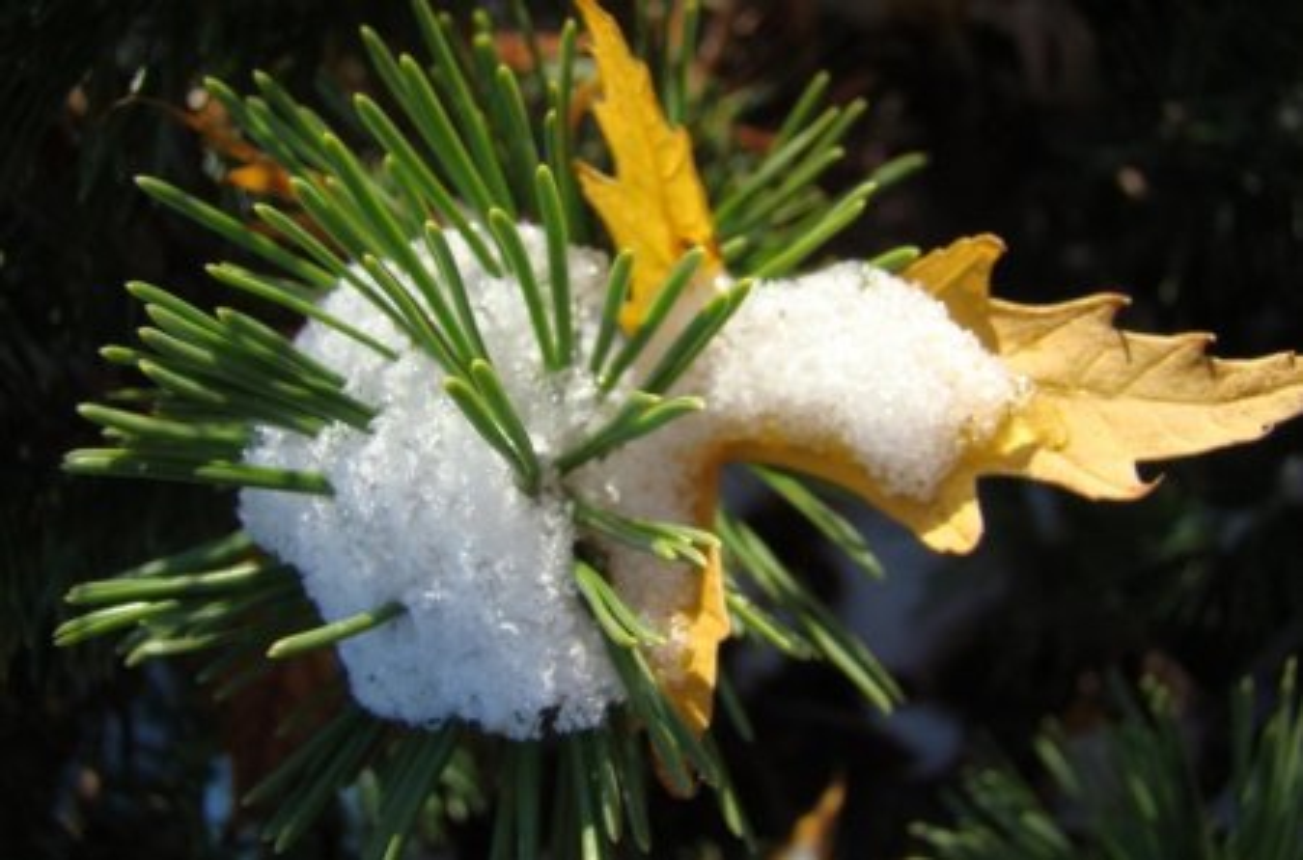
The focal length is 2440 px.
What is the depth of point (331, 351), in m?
0.228
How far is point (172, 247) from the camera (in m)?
0.270
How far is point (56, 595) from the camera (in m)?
0.249
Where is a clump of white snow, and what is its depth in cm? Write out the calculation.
Location: (525, 545)
Opposite edges: (305, 586), (971, 337)
Span in the image = √((971 - 305)² + (586 - 337)²) = 711 px
Physical span ≈ 6.5 cm
Distance = focal length × physical span / span in the image = 2440 × 6.5 / 711 = 22.3 cm
